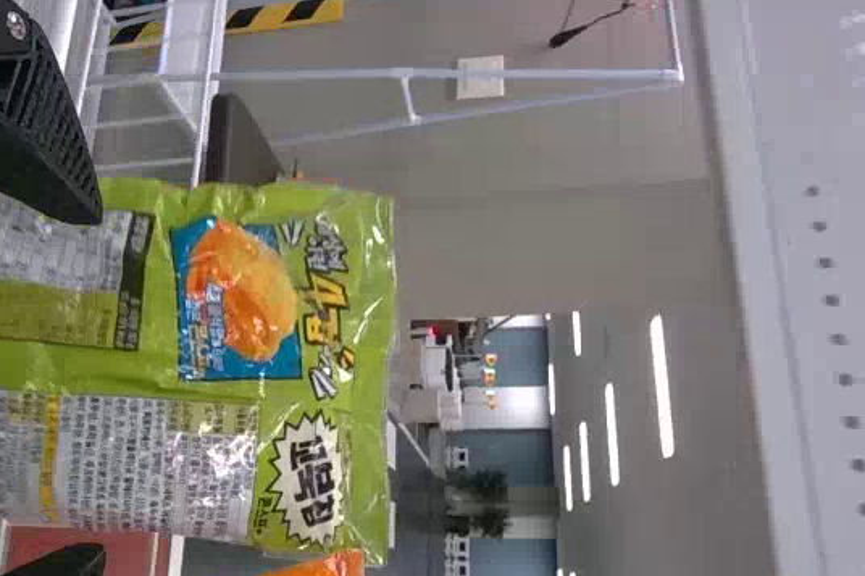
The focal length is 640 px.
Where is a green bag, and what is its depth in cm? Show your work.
Position in the image: (171, 367)
Endpoints: (112, 528), (135, 179)
Apparent size = sqrt((135 - 112)**2 + (528 - 179)**2) = 350 px
Physical size ~ 13.7 cm
Depth = focal length * physical size / apparent size = 640 * 13.7 / 350 = 25.1 cm
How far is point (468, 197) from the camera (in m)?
1.552
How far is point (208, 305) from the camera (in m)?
0.244
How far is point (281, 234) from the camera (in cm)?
26.6
